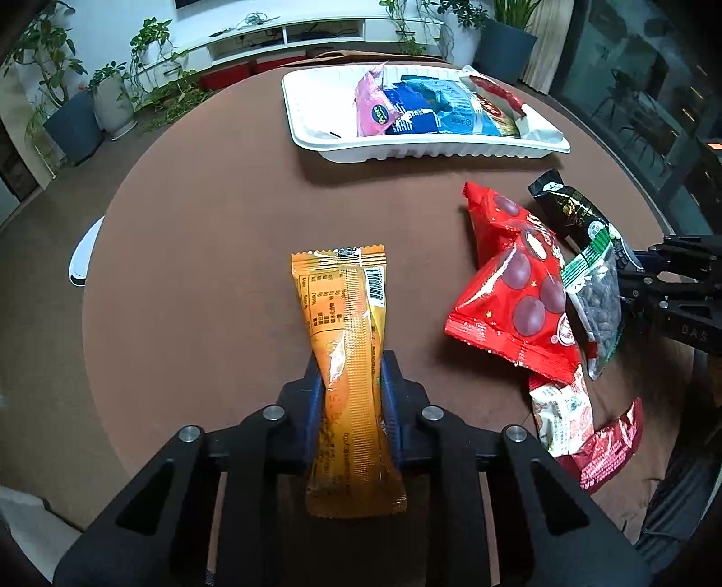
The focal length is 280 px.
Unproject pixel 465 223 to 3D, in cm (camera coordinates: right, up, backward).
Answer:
(8.3, 4.9, -18.7)

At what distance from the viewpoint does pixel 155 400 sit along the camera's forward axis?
124 mm

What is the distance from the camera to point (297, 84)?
0.276 meters

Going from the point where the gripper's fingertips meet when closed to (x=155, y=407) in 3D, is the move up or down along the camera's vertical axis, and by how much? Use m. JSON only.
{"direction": "down", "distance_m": 0.034}

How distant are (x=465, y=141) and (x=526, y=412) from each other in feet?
0.669

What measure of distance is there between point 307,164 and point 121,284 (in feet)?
0.598

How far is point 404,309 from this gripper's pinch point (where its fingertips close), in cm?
4.7

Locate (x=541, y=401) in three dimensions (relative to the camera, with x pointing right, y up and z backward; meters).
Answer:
(0.111, -0.065, -0.125)

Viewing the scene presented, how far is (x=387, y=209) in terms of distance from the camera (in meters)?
0.190

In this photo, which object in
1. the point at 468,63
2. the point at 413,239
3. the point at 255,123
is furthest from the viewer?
the point at 468,63

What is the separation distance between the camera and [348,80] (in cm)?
29.1

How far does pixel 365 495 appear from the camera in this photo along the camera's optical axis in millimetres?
78

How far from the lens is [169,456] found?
0.171 feet

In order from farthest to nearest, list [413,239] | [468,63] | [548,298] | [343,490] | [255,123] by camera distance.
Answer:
1. [468,63]
2. [255,123]
3. [413,239]
4. [548,298]
5. [343,490]

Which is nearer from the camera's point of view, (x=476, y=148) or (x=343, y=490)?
(x=343, y=490)

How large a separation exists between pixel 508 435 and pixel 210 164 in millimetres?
292

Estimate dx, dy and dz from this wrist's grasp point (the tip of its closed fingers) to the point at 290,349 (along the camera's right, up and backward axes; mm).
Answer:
(-32, 3, -13)

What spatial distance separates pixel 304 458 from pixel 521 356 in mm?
116

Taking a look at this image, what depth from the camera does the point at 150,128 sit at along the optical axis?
4.306 ft

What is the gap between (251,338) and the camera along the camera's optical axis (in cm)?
14.6

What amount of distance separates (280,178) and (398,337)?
15.3cm

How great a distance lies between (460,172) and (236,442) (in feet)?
0.791

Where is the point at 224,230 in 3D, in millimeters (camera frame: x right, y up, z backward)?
(-92, 43, -182)

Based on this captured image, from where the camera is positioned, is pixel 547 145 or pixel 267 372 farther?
pixel 547 145

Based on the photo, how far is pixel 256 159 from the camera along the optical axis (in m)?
0.223

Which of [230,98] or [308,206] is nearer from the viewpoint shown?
[308,206]

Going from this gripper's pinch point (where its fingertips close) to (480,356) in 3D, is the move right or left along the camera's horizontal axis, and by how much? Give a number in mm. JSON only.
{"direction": "right", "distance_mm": 76}
